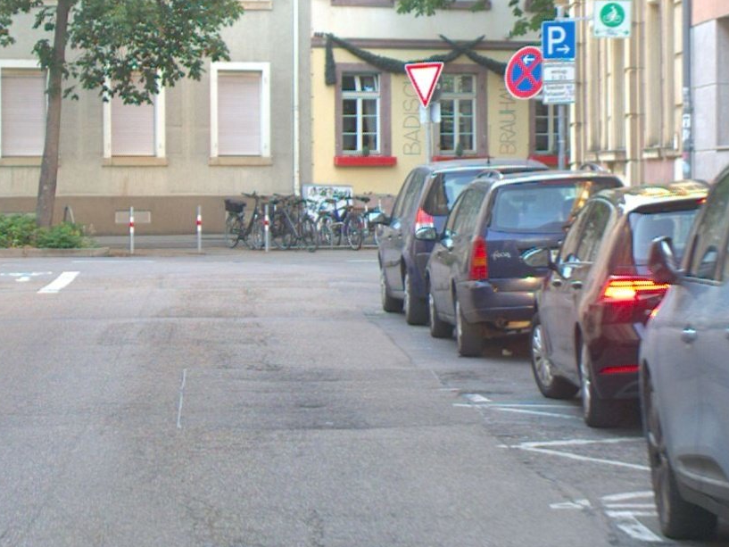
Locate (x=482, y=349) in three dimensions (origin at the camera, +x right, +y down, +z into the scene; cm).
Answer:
(103, 65, 2671)

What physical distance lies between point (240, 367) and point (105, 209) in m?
43.0

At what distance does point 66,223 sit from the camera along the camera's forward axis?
59.9 meters

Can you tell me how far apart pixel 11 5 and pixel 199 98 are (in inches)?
372

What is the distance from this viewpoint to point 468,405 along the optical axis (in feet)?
64.3

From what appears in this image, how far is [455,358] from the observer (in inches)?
983

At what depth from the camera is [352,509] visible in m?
13.8

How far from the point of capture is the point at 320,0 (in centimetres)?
6847

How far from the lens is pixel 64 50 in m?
66.0

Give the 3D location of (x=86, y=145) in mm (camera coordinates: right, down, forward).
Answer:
(-5503, -2506, 60203)

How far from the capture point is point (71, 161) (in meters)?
66.1

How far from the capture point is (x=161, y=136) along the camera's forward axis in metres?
67.2

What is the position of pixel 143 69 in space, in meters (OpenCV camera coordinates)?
(-4.54, -4.17, 62.63)

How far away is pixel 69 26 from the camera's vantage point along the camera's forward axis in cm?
6611

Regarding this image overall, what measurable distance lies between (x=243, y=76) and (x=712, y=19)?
107 feet
